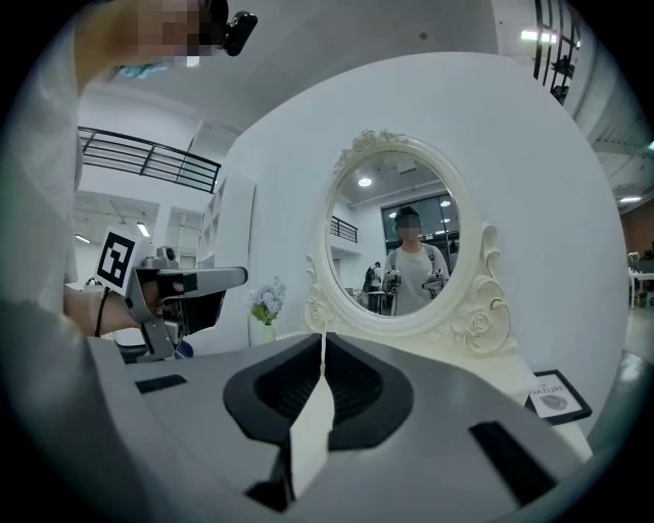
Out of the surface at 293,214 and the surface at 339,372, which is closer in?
the surface at 339,372

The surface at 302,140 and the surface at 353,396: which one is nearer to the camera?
the surface at 353,396

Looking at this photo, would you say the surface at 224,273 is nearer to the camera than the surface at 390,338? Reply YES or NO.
YES

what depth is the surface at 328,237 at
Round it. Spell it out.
twenty-five inches

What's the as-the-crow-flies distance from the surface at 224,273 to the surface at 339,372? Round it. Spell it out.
six inches

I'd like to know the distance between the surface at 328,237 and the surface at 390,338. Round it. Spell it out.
seventeen inches

